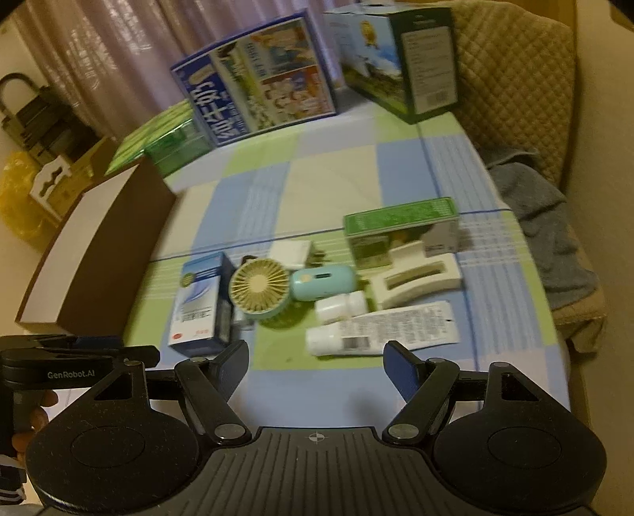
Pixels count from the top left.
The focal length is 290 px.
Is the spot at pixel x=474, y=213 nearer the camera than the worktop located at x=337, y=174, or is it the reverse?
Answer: The spot at pixel x=474, y=213.
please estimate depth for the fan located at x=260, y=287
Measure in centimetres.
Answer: Its depth is about 29.8 cm.
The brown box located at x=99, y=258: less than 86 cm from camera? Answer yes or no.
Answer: Yes
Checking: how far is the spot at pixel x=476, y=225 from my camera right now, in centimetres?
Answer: The depth is 31.6 cm.
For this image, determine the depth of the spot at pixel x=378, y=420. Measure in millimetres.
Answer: Estimated at 235 mm.
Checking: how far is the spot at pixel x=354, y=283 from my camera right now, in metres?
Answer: Somewhere near 0.300 m.
